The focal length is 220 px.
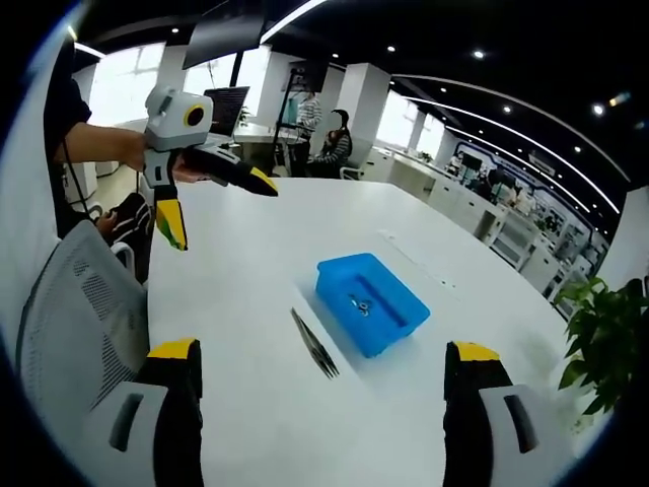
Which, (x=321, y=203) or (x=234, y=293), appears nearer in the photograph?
(x=234, y=293)

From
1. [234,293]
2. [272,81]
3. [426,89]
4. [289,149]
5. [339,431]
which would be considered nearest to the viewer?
[339,431]

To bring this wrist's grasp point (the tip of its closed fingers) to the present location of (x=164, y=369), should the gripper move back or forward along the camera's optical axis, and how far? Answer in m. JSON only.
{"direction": "back", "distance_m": 0.066}

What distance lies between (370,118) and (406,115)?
192.7 centimetres

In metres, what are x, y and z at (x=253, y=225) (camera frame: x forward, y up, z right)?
(0.480, 0.053, -0.171)

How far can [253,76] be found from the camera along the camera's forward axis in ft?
9.955

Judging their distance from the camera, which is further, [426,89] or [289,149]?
[426,89]

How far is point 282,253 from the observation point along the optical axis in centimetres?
42.4

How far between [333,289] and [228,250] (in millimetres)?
221

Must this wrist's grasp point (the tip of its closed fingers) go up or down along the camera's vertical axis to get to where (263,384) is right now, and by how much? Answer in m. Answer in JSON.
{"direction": "down", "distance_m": 0.097}

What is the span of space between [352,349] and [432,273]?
32.8cm

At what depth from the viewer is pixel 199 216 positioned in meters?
0.458

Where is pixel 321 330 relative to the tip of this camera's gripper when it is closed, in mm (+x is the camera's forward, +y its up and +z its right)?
(171, -58, -10)

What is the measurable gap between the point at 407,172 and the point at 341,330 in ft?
11.054

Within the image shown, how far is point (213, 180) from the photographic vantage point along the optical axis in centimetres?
25.0

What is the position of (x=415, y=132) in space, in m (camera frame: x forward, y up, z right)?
(5.292, 3.446, 2.659)

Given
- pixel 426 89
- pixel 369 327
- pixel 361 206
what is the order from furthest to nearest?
pixel 426 89, pixel 361 206, pixel 369 327

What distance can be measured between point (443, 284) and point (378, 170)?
3.136 m

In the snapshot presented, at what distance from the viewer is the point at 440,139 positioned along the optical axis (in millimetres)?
5532

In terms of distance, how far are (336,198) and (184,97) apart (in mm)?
639

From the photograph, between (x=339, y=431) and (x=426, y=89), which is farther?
(x=426, y=89)

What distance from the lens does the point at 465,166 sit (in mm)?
4305

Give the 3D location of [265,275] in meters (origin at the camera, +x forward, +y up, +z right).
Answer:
(0.361, -0.047, -0.106)

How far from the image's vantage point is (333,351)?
0.269 meters

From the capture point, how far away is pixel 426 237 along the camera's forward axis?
67.3 centimetres

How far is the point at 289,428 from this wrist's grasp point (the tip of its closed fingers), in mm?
146

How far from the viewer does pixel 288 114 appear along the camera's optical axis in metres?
1.648
